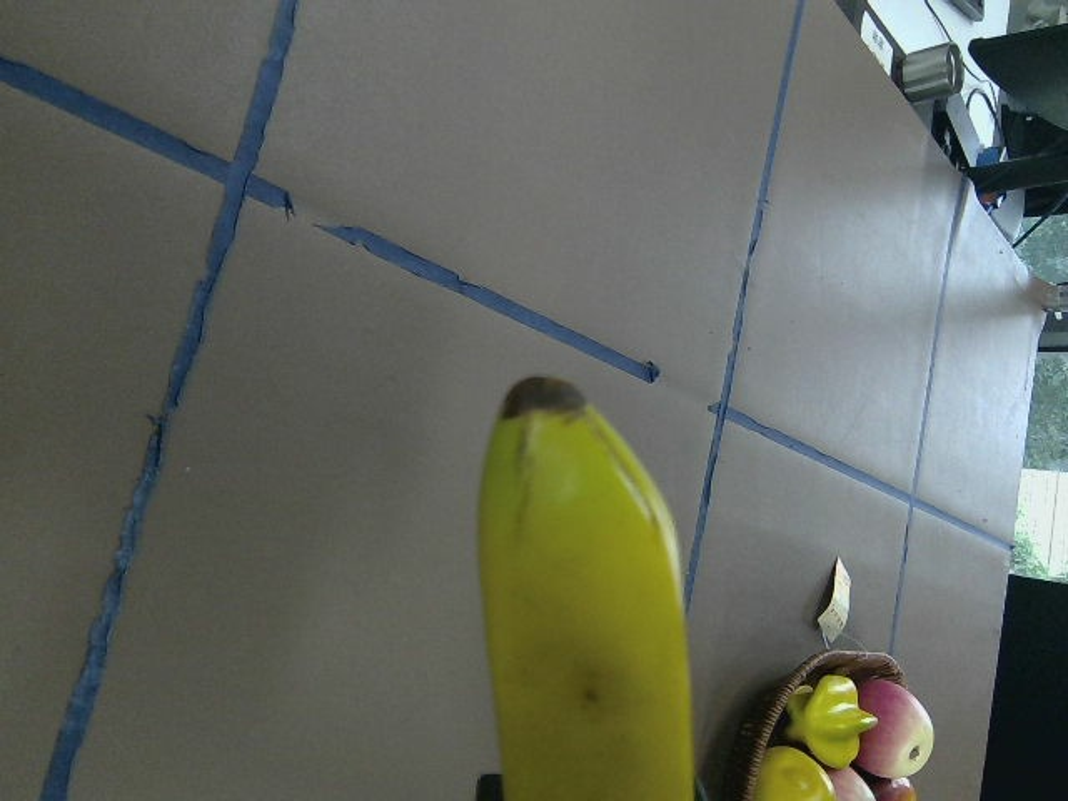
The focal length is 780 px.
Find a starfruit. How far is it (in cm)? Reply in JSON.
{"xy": [828, 721], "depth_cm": 62.1}
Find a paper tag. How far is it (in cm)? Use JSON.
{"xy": [831, 618], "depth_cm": 72.7}
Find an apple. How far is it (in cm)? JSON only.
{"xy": [895, 750], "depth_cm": 67.7}
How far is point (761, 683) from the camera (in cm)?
65.9
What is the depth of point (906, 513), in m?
0.864
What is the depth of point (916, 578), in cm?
89.0
